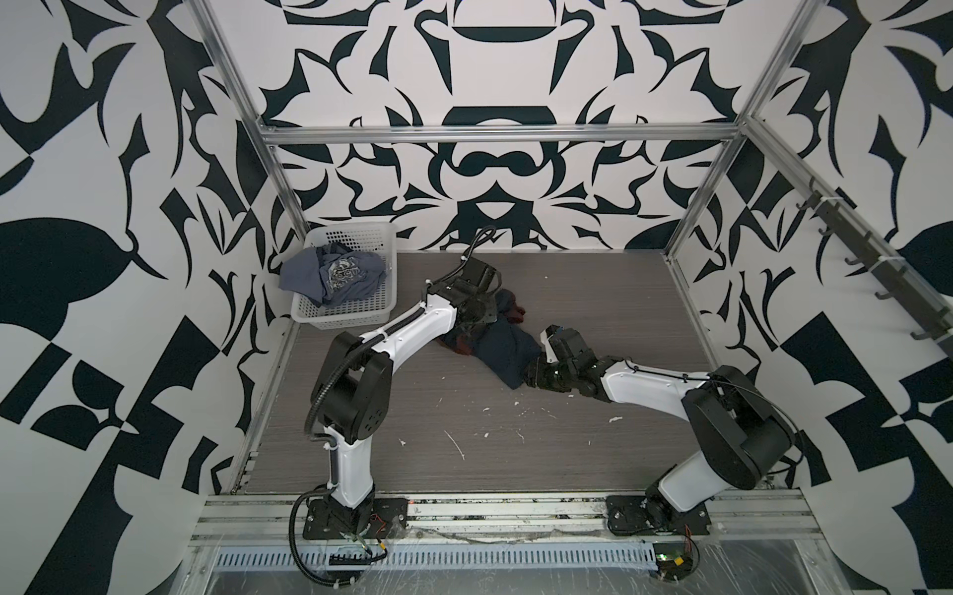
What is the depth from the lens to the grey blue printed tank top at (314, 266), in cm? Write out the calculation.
Physical size ≈ 16.8 cm
Edges: (285, 254), (343, 278)
Apparent size = √((343 − 285)² + (278 − 254)²) = 63 px
Focal length ≈ 380 px
Distance = focal length × physical size / apparent size = 380 × 16.8 / 63 = 101.3 cm
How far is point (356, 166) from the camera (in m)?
1.036
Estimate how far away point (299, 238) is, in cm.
118.8
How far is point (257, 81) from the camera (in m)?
0.874
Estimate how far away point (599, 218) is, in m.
1.196
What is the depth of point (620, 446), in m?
0.850
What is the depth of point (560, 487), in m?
0.797
